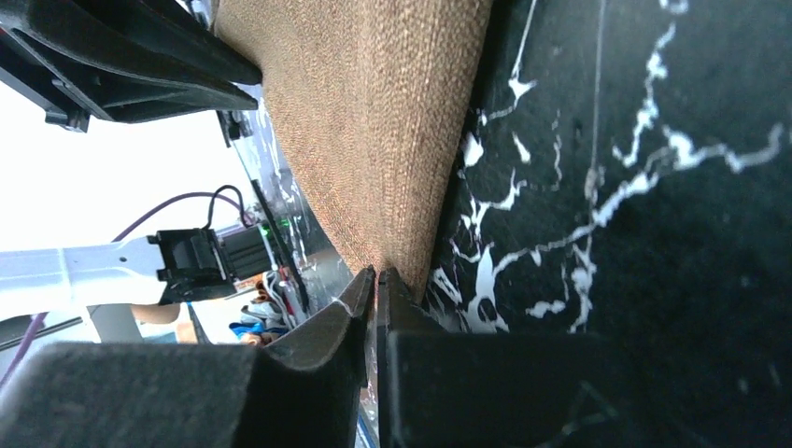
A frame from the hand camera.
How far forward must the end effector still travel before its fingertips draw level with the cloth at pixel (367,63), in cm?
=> About 1.2 centimetres.
